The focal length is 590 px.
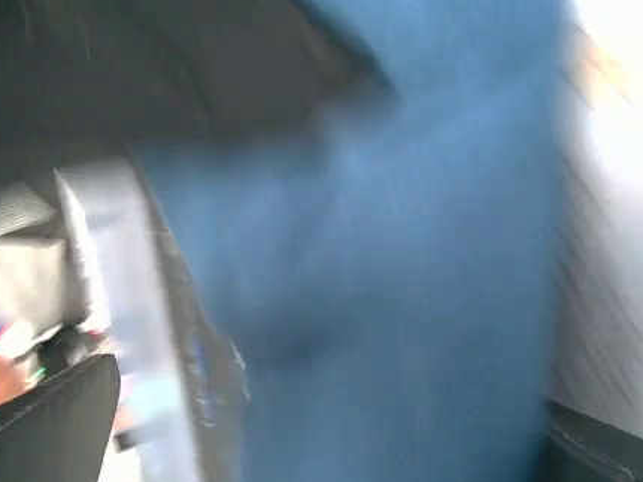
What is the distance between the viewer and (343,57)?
118 mm

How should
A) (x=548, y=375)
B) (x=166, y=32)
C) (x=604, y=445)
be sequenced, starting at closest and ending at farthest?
(x=604, y=445) < (x=166, y=32) < (x=548, y=375)

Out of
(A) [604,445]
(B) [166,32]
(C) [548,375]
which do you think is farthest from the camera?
(C) [548,375]

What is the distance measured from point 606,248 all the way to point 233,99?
0.077 metres

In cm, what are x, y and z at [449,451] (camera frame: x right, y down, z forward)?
(2.6, 4.2, 11.5)

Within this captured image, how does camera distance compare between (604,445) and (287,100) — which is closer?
(604,445)

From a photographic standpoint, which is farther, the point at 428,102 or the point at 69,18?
the point at 428,102

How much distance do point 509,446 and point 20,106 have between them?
0.106 metres

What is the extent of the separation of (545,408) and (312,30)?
0.082 meters

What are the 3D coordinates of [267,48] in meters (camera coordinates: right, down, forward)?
(-0.010, -0.037, 0.115)

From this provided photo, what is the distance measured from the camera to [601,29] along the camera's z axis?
0.110 meters

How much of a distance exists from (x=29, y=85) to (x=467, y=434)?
104 mm

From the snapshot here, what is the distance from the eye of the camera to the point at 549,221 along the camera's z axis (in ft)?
0.395

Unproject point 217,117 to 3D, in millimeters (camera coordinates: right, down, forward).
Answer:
(-20, -23, 113)

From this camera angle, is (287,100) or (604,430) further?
(287,100)

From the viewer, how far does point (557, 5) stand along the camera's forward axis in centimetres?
11.5

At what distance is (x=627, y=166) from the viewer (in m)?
0.110

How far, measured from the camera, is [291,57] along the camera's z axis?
0.117m

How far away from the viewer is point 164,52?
0.109 meters

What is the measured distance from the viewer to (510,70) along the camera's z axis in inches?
4.67

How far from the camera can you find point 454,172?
12.3 cm

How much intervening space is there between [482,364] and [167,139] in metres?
0.076
